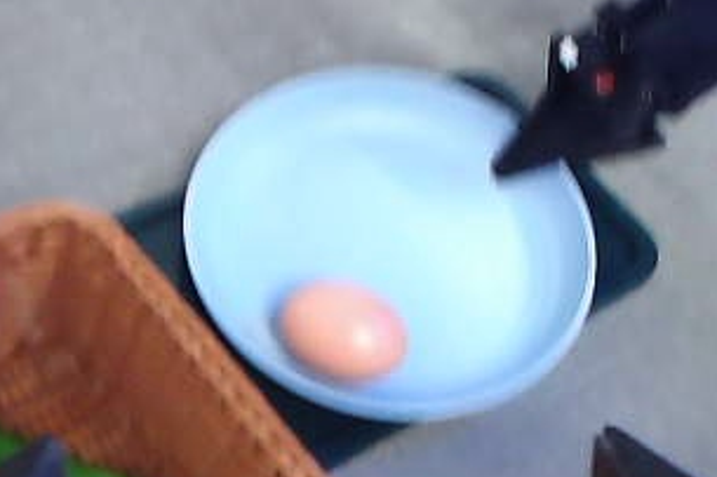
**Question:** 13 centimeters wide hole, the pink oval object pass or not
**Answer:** Yes

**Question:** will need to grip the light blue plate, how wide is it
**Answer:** 21.1 centimeters

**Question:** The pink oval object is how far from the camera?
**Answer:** 47.7 centimeters

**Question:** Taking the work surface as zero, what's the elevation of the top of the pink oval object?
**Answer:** 4.0 centimeters

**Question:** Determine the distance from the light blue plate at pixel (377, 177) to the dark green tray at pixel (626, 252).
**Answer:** 14.1 centimeters

